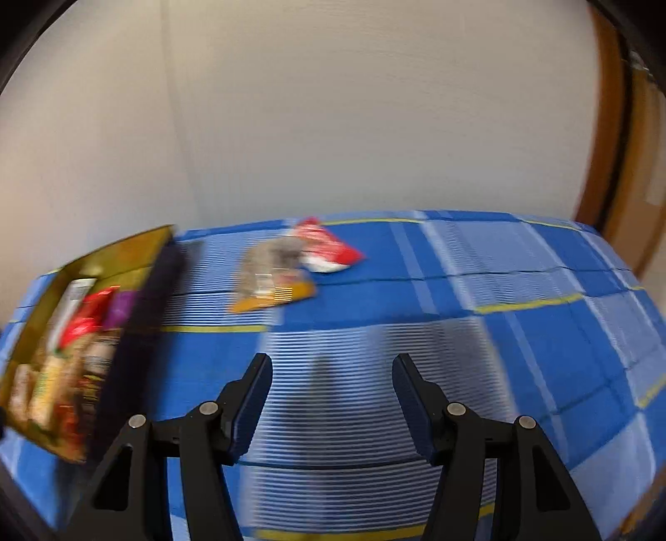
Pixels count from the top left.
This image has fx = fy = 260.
depth margin the spot at (304, 239) over the spot at (522, 306): 6.8 cm
the spot at (310, 383) depth value: 16.5 cm
camera-to-spot at (284, 111) distance: 26.6 cm
camera-to-spot at (293, 195) distance: 35.0 cm
the spot at (309, 166) depth (from camera): 32.2 cm
distance camera to the spot at (276, 212): 36.8 cm
the spot at (522, 306) distance from the spot at (310, 383): 20.4 cm
